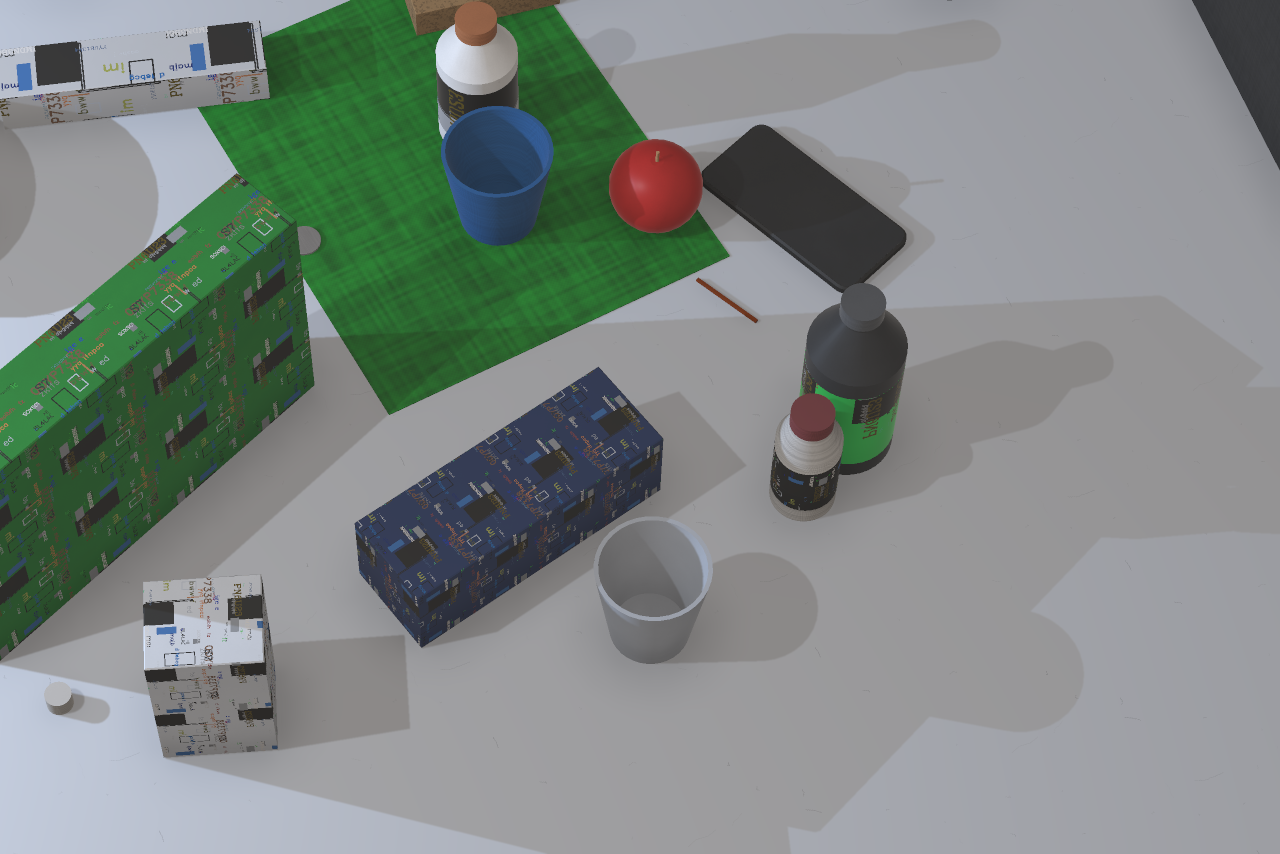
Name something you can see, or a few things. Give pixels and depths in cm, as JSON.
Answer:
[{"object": "box", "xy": [509, 506], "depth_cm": 220.1}]

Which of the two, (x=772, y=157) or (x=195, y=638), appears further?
(x=772, y=157)

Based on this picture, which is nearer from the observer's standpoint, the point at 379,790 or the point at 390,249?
the point at 379,790

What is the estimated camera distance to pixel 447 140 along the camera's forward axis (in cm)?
234.7

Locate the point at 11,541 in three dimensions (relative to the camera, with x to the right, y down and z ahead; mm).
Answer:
(-403, 73, 2120)

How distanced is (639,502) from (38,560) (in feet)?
1.35

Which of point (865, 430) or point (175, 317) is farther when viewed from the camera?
point (865, 430)

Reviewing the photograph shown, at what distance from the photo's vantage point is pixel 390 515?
2196mm

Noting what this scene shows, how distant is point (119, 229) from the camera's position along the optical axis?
2.39m

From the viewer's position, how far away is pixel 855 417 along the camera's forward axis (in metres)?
2.24

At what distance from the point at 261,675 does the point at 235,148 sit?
0.50 metres

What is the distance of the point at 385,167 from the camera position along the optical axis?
2.43 metres

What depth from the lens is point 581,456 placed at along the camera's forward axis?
222.3 cm

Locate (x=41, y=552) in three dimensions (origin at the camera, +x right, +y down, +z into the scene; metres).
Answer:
(-0.391, 0.082, 2.161)

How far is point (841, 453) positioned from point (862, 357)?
77mm

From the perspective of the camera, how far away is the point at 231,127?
96.18 inches

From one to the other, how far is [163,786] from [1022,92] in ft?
2.73

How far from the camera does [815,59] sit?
8.171 feet
